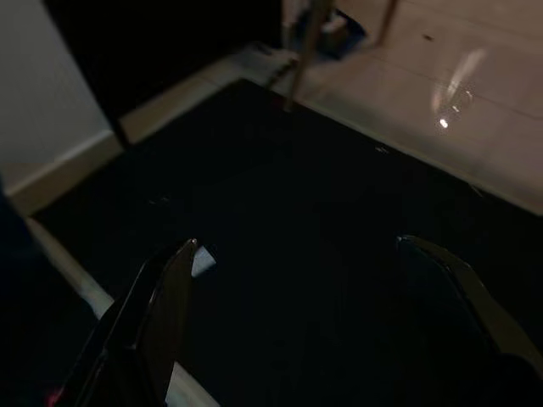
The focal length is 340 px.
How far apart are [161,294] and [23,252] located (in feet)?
3.23

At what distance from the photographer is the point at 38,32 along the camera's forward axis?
2.794 ft

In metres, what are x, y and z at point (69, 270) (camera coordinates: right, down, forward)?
(-0.545, 0.195, 0.927)

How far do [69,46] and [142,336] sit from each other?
3.502 ft

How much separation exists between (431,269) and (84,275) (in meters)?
1.01

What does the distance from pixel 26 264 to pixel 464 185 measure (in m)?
1.23

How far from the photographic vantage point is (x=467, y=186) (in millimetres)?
1037

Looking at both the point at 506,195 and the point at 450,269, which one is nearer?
the point at 450,269

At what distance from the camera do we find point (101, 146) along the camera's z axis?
1112 mm

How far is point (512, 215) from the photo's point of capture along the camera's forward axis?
3.168 ft

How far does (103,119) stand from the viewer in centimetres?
108.0

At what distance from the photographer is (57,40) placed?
884mm

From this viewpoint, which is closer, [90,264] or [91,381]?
[91,381]

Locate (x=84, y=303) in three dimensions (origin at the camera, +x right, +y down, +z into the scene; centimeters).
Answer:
(-47.8, 26.7, 87.9)

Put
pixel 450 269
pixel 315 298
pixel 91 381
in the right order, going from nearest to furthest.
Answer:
pixel 91 381
pixel 450 269
pixel 315 298

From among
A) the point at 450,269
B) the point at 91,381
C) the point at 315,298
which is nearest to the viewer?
the point at 91,381

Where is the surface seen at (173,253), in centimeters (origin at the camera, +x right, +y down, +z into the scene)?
(-2.7, 1.5, 9.4)

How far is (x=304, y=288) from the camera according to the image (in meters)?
0.86

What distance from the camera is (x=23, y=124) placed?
3.010 feet

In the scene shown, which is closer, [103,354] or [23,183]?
[103,354]

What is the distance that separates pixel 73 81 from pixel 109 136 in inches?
7.95

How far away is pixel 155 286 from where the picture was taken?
0.08 m

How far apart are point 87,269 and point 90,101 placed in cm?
48.5
